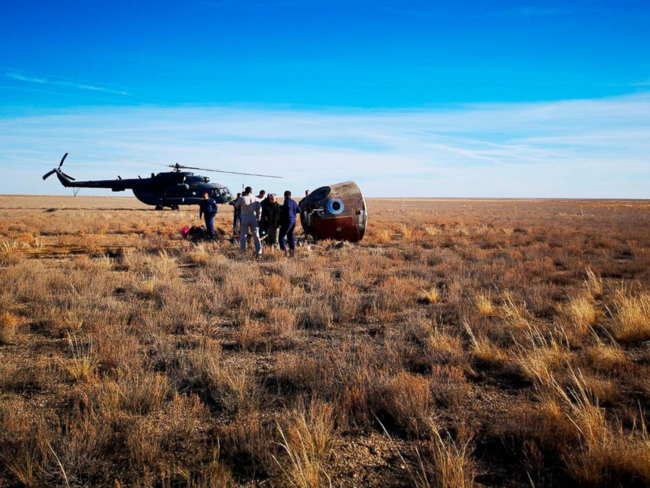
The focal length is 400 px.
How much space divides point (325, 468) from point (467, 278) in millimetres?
7912

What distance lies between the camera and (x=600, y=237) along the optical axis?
1954 centimetres

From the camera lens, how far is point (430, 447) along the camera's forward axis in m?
3.08

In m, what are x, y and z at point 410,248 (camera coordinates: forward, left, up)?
(15.95, -3.39, -0.19)

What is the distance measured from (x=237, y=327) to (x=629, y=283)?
30.7ft

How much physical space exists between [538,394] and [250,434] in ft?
9.50

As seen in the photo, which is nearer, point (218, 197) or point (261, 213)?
point (261, 213)

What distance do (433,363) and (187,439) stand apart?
9.40 feet

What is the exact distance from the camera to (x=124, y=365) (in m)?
4.52

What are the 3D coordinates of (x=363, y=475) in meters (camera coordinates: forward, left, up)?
(2.98, -0.29, -1.72)

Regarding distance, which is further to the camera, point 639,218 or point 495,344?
point 639,218

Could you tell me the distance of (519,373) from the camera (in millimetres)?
4588

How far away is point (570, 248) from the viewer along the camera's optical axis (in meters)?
15.3

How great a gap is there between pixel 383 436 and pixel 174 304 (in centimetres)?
484

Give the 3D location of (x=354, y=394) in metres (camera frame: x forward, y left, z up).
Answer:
(3.90, -0.29, -1.46)

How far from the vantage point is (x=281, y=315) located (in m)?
6.63

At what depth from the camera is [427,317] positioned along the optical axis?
6.96m

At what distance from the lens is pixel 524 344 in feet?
17.8

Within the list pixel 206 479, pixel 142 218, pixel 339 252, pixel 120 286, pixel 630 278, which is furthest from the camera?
pixel 142 218

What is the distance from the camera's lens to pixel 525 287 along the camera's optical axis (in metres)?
9.00

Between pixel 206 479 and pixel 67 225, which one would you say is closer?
pixel 206 479

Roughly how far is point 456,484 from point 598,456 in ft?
3.61

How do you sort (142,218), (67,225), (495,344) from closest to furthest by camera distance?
(495,344), (67,225), (142,218)
